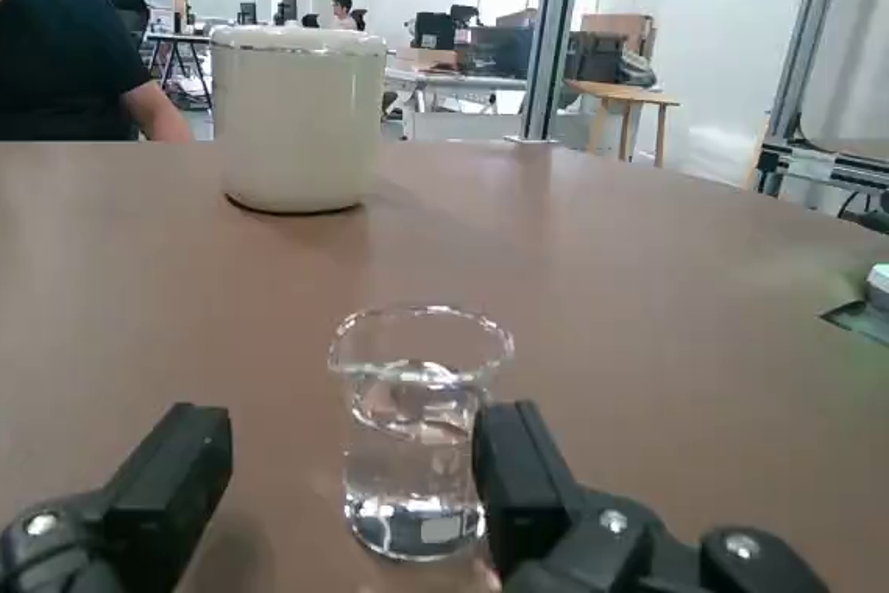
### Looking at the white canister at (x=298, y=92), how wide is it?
Something like 128 millimetres.

